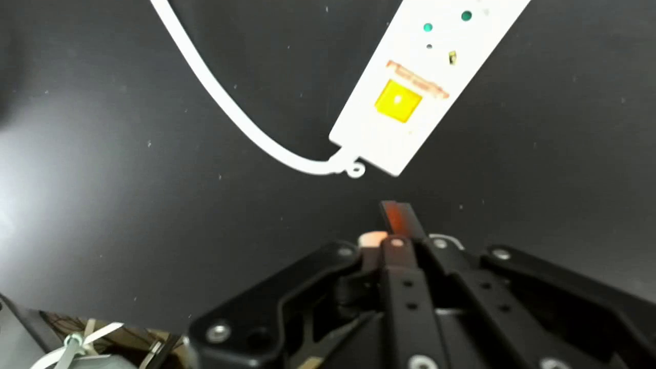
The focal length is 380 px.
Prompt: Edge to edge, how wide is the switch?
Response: 0.8 in

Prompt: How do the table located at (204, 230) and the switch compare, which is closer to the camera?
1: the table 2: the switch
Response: 2

